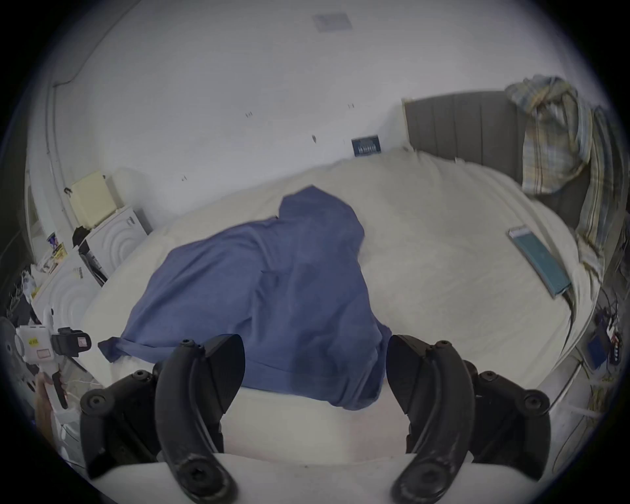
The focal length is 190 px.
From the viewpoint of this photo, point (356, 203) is 468 millimeters away.
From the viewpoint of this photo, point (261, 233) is 444 millimeters away.
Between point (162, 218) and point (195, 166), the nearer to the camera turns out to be point (195, 166).
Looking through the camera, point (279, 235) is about 418 millimeters away.
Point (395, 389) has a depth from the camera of 69 millimeters.
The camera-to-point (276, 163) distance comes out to 1088 millimeters.
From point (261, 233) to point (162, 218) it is 1470 millimeters.
